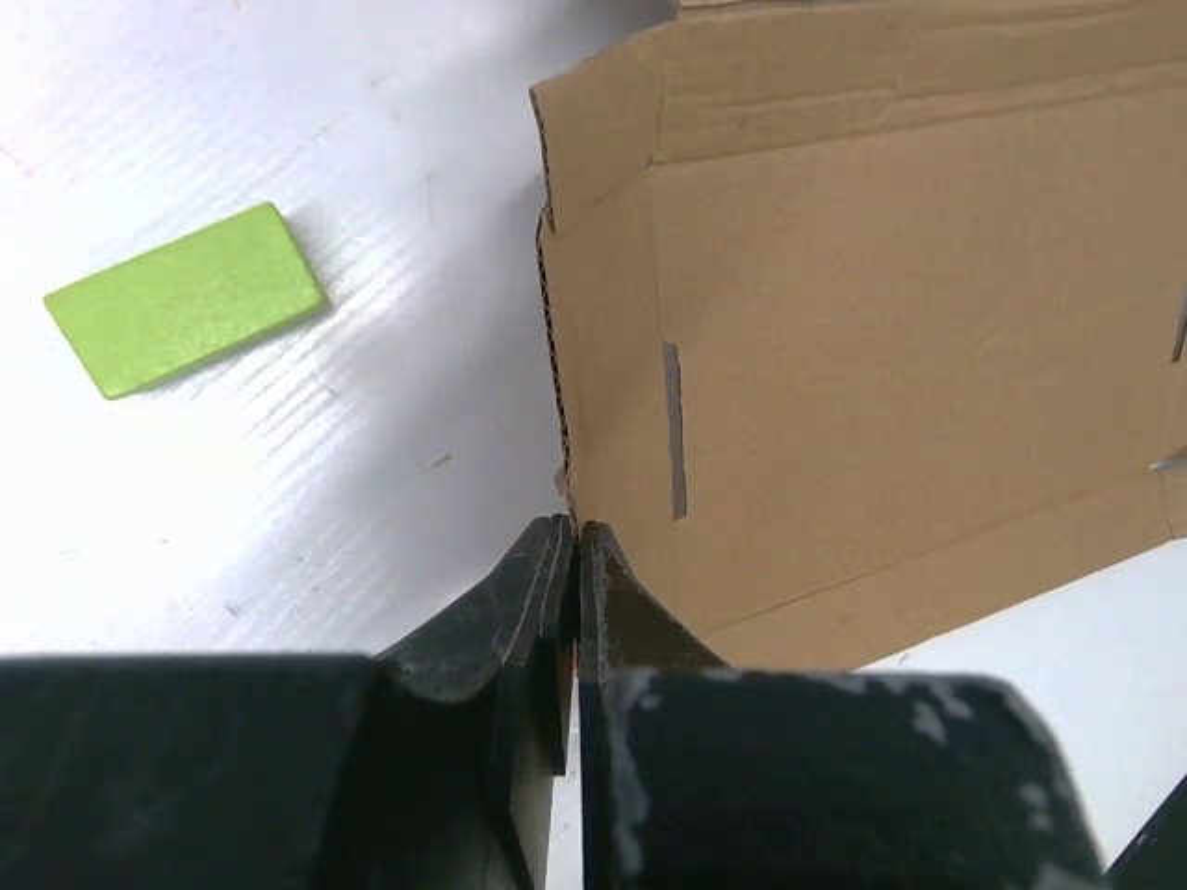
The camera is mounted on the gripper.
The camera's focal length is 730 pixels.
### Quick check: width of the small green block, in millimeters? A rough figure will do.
25 millimeters

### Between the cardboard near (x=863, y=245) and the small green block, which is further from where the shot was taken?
the cardboard

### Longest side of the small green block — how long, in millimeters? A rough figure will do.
49 millimeters

